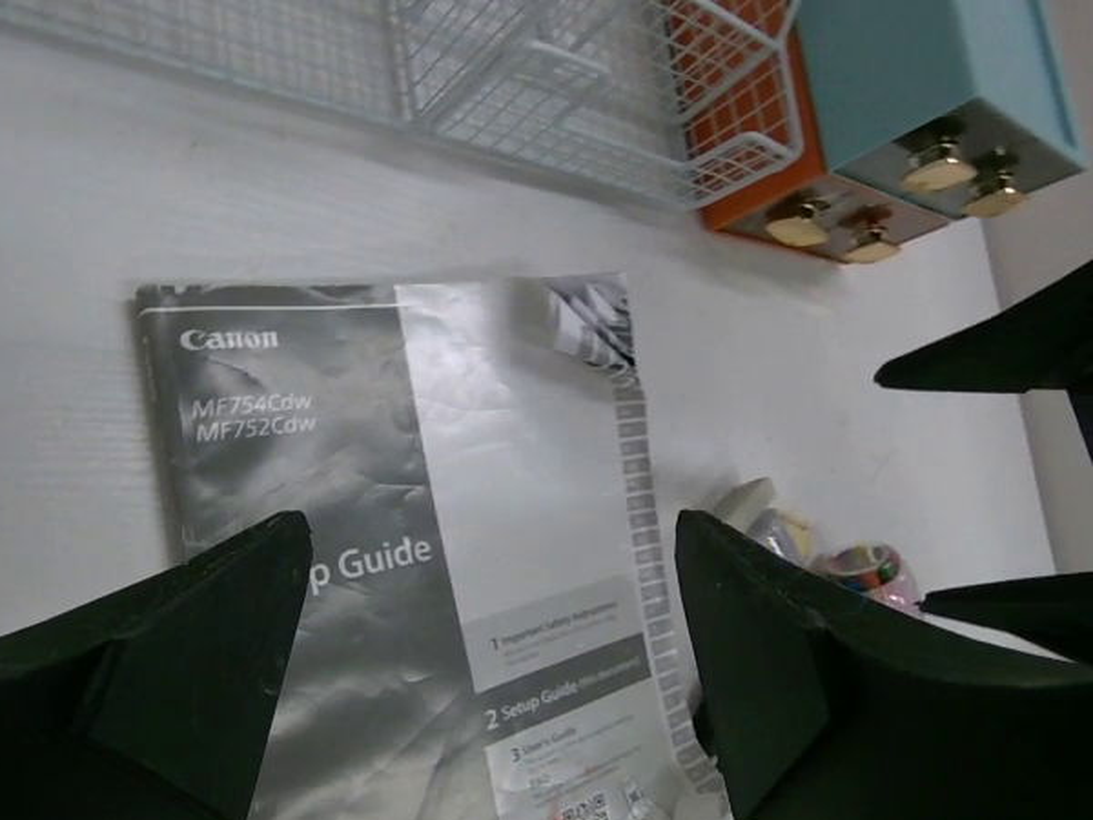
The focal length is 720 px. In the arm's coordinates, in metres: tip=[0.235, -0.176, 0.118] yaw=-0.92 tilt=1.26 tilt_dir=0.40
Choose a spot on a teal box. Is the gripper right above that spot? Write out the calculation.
Teal box: at (924, 86)
Going straight down, the gripper lands at: (296, 574)
Gap right in the image ≈ 0.222 m
Gap up in the image ≈ 0.218 m
Image right, in the arm's axes = (cos(yaw), sin(yaw)) = (cos(-0.92), sin(-0.92)) = (0.606, -0.796)
Image up, in the arm's axes = (-sin(yaw), cos(yaw)) = (0.796, 0.606)
Move = gap right * image right + gap up * image up = 0.222 * (0.606, -0.796) + 0.218 * (0.796, 0.606) = (0.308, -0.045) m
Target = tip + move = (0.235, -0.176) + (0.308, -0.045) = (0.543, -0.221) m
Length of the move = sqrt(0.308^2 + (-0.045)^2) = 0.311 m
Lined up (within 0.02 m)? 0.311 >= 0.02, so no
